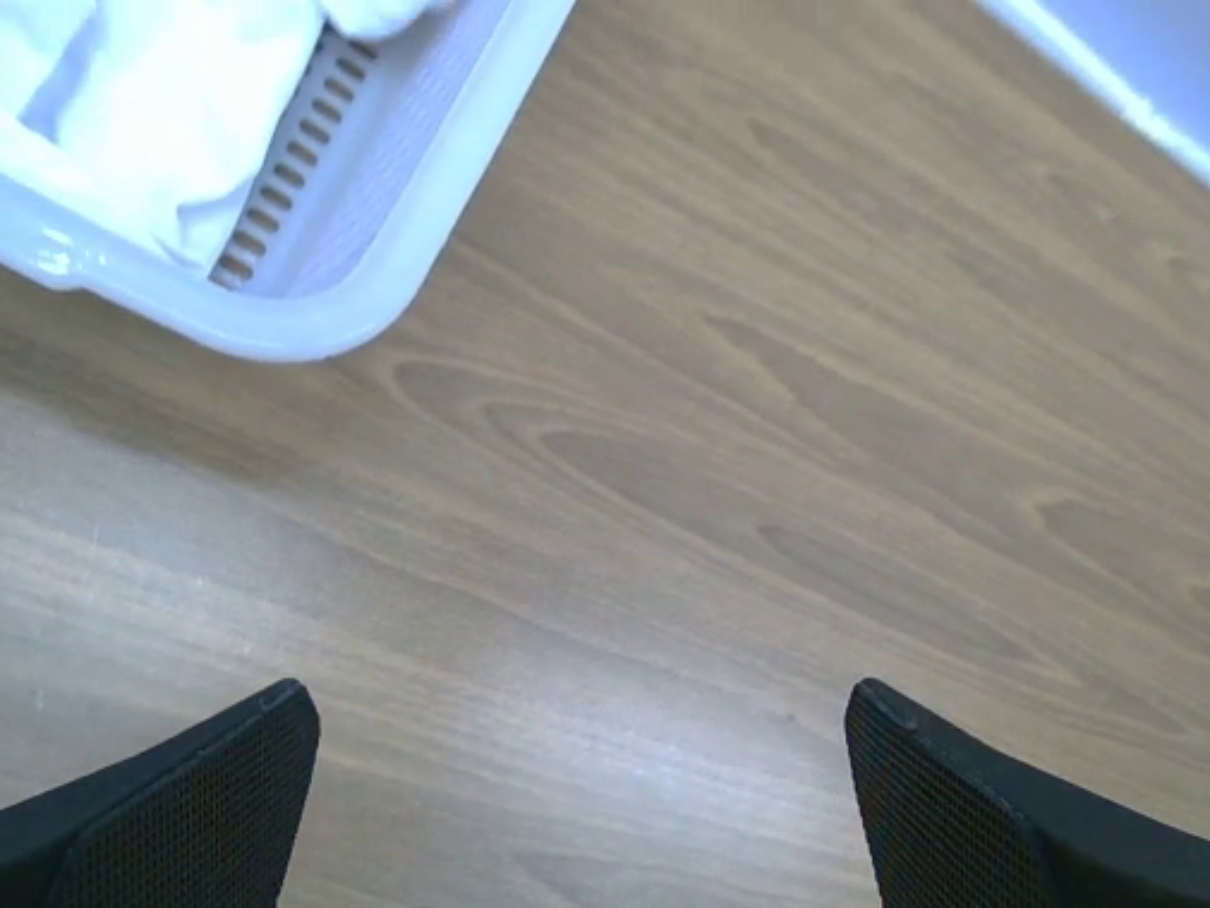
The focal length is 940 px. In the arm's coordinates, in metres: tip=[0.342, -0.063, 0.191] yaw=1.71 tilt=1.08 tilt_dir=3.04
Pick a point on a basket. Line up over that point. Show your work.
Basket: pixel (408, 156)
Spot straight below the gripper: (378, 718)
Error right in the picture: about -0.014 m (measured in the arm's xy plane; from this camera angle, the point appears right of the landing spot)
Error up in the picture: about 0.144 m
Picture right, in the arm's axes = (cos(yaw), sin(yaw)) = (cos(1.71), sin(1.71)) = (-0.139, 0.990)
Picture up, in the arm's axes = (-sin(yaw), cos(yaw)) = (-0.990, -0.139)
Move = error right * picture right + error up * picture up = -0.014 * (-0.139, 0.990) + 0.144 * (-0.990, -0.139) = (-0.141, -0.034) m
Target = tip + move = (0.342, -0.063) + (-0.141, -0.034) = (0.201, -0.097) m
Length of the move = sqrt((-0.141)^2 + (-0.034)^2) = 0.145 m
Lined up before moving (within 0.02 m)? 0.145 >= 0.02, so no
